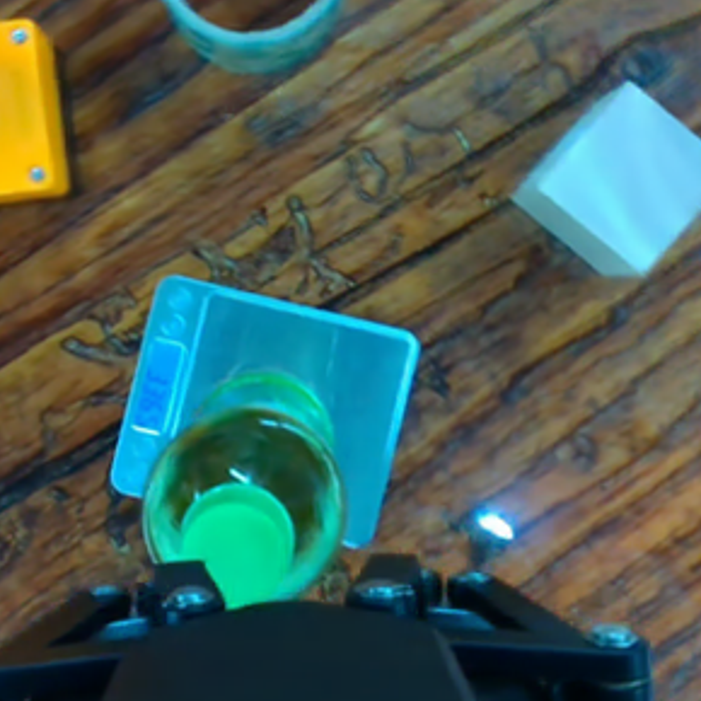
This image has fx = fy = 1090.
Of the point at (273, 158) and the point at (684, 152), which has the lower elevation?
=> point at (273, 158)
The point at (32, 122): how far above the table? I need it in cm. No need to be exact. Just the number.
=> 6
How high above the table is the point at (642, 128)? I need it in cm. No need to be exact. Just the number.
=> 6
